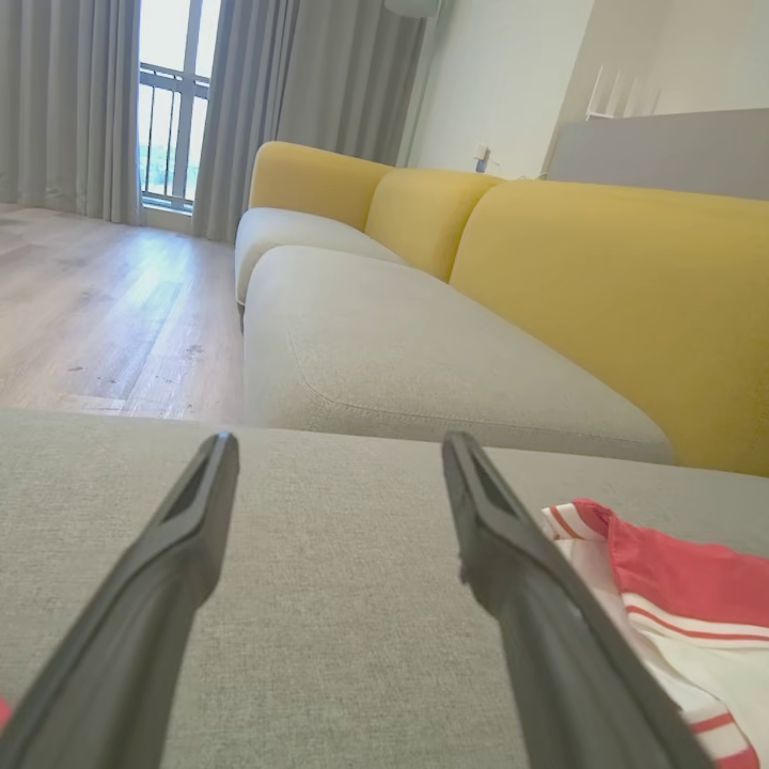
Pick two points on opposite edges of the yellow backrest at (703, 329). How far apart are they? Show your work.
Actual size ≈ 40.8 cm
Endpoints: (676, 454), (732, 199)
Size in pixels = √((732 - 676)² + (454 - 199)²) = 261 px
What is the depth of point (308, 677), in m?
0.204
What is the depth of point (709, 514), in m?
0.413
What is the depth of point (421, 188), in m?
1.984
